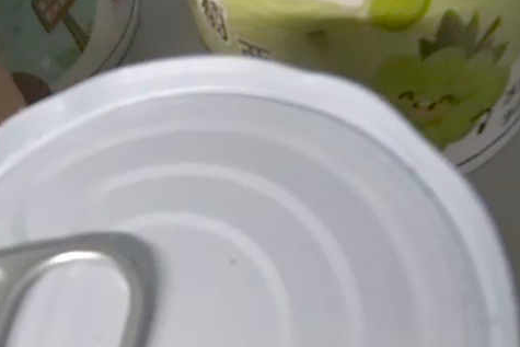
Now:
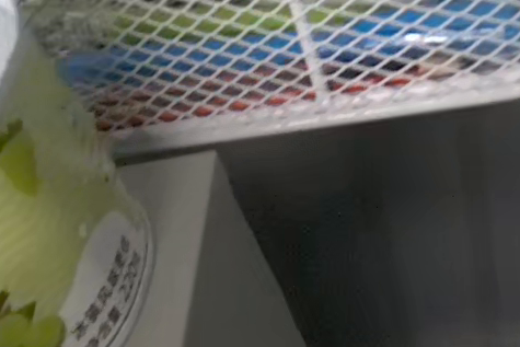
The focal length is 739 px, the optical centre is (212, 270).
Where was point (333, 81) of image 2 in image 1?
out of view
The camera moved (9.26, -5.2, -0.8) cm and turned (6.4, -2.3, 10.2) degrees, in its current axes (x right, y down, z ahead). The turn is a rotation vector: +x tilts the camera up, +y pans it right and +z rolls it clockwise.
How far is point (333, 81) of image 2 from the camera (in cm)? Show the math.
Same point in image 1: out of view, so can't triangulate
Depth ≈ 18.5 cm
